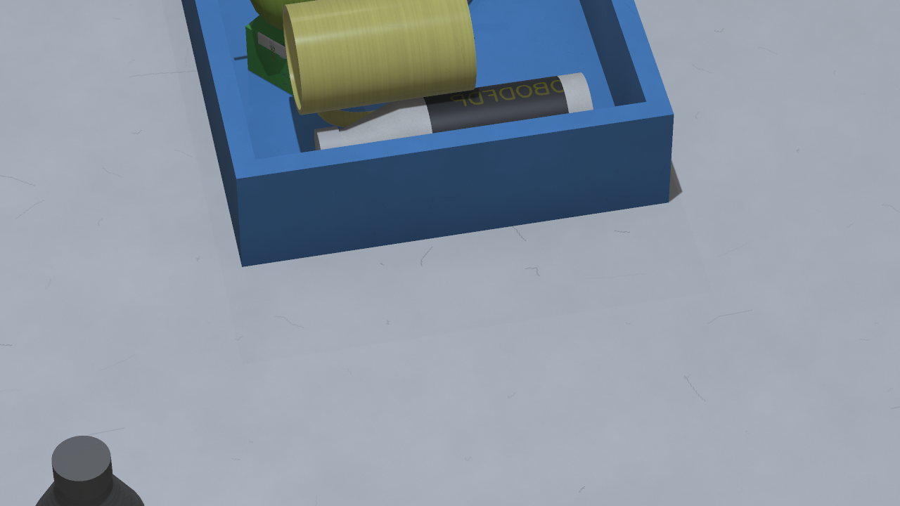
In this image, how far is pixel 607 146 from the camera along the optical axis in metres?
2.16

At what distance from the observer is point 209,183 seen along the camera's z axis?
2216 millimetres

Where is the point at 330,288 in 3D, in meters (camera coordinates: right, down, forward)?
(-0.070, 0.021, 2.157)

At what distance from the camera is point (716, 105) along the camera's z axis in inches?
88.98

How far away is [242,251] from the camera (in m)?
2.16

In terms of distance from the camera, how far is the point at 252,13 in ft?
7.59

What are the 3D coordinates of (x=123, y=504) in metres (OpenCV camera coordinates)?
(-0.167, 0.128, 1.873)

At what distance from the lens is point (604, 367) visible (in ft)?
6.94

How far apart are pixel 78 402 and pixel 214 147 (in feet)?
0.71

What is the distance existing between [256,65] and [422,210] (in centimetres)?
17.2

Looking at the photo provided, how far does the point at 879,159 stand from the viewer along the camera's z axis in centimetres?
222.8

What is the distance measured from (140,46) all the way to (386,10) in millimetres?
209

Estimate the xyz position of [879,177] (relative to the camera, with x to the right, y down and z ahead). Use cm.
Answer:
(26.0, -4.6, 221.8)

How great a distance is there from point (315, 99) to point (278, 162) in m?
0.06

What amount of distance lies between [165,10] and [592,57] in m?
0.27

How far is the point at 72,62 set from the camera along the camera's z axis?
2288 mm

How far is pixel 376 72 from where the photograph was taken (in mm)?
2155

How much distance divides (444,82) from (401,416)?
212 mm
